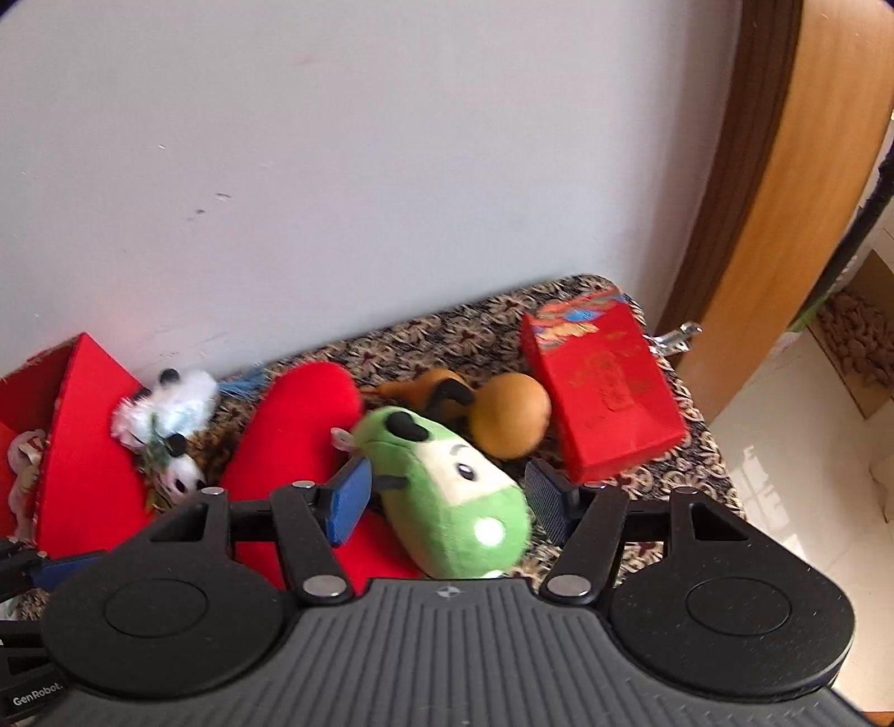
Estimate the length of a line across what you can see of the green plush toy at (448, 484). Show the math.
Real size: about 6.8 cm
Edges: (390, 522), (488, 459)
Size in pixels = sqrt((488 - 390)^2 + (522 - 459)^2) = 117 px
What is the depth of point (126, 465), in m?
0.273
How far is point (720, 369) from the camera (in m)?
0.590
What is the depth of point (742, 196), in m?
0.307
